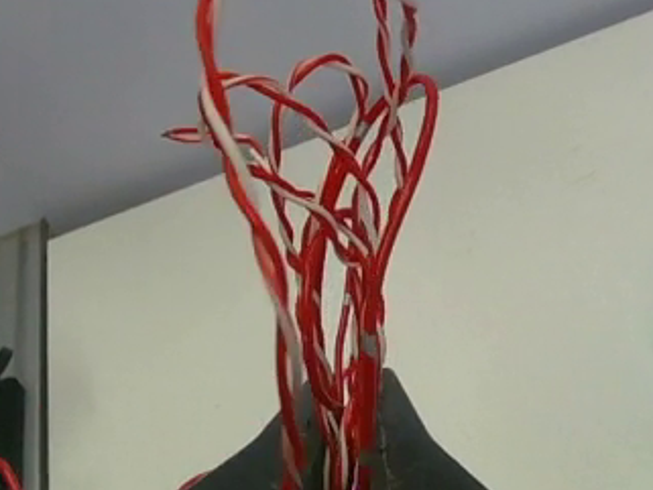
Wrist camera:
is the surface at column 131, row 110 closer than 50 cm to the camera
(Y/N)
N
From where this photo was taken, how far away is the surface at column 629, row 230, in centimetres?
50.7 cm
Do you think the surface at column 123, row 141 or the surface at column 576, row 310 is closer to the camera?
The surface at column 576, row 310
